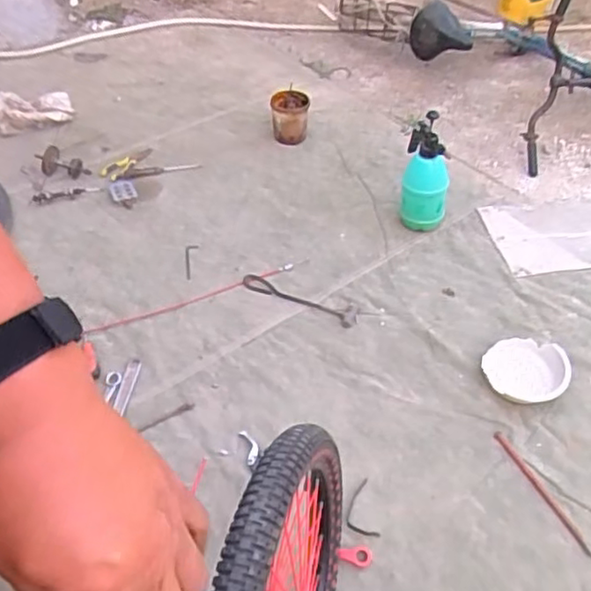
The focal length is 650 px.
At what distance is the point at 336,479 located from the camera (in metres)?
0.97

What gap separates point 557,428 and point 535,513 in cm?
19.9

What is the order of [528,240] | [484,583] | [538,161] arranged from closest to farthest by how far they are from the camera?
[484,583] → [528,240] → [538,161]

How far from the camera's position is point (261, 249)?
5.462ft

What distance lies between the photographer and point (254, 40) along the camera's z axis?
7.938 ft

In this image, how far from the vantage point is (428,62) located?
2.10 meters

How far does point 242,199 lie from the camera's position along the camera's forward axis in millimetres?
1803

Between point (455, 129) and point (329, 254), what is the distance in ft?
2.10

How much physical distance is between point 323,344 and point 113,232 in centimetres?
69.4

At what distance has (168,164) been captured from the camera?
1.91 meters

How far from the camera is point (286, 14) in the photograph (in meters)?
2.48

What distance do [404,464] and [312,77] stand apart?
1464 millimetres

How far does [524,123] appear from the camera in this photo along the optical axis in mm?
1885

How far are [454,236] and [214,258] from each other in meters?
0.62

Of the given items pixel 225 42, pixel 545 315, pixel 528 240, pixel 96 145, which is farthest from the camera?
pixel 225 42

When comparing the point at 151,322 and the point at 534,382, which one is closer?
the point at 534,382

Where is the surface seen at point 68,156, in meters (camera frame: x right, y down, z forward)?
(-0.685, -0.419, 1.958)

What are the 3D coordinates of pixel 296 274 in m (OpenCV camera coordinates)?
(0.002, -0.053, 1.613)

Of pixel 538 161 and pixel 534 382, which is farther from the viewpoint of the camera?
pixel 538 161

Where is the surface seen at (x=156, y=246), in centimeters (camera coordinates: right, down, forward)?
(-36.1, -12.8, 168.0)

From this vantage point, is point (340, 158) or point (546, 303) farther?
point (340, 158)

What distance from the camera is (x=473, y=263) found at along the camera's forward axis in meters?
1.59

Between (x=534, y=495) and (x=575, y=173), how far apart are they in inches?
39.02
